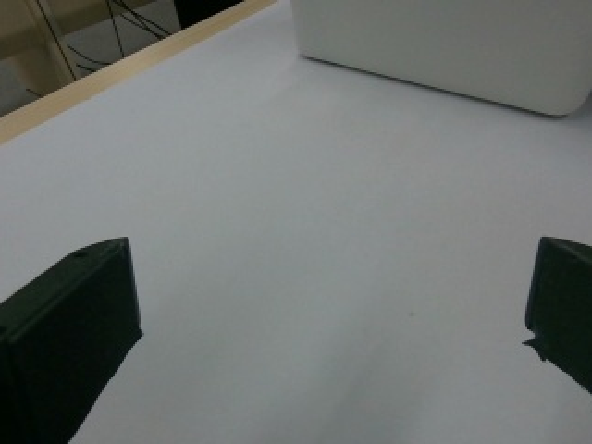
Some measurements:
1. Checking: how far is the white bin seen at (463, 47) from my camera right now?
31.5cm
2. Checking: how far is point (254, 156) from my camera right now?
30.8cm
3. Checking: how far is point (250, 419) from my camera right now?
17.3cm
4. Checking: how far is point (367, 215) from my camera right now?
25.7cm
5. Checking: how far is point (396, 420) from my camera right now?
16.9cm
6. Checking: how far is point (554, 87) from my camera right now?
29.7cm
